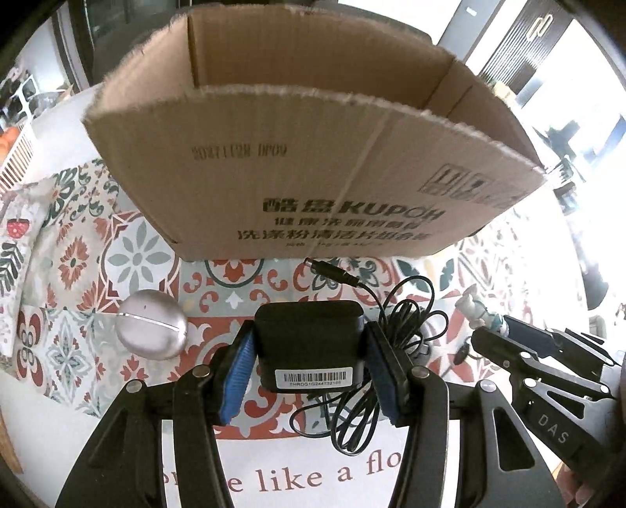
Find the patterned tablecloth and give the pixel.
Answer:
(70, 266)

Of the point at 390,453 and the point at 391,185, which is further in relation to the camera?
the point at 390,453

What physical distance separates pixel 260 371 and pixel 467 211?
0.152m

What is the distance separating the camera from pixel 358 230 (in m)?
0.148

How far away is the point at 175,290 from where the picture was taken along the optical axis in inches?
6.76

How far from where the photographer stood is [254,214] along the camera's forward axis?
119mm

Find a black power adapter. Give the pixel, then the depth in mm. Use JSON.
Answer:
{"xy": [308, 344], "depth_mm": 105}

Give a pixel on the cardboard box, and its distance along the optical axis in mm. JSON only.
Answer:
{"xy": [313, 195], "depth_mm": 106}

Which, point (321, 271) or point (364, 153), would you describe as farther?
point (321, 271)

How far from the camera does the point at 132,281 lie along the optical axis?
16.6 centimetres

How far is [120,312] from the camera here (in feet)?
0.439

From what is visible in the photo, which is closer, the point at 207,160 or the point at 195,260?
the point at 207,160

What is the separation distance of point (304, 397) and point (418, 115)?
185mm

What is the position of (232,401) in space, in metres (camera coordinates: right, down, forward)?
(-0.027, 0.048, 0.072)

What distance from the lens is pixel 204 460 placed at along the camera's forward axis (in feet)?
0.131

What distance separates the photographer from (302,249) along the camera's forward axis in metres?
0.175

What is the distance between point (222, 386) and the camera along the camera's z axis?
0.069 m

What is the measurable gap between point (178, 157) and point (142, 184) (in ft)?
0.084

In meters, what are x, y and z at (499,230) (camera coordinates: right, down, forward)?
(0.270, -0.050, 0.264)

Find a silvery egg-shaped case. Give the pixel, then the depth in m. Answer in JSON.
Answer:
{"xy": [150, 330], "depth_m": 0.134}

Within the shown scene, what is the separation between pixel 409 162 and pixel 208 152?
0.077 meters
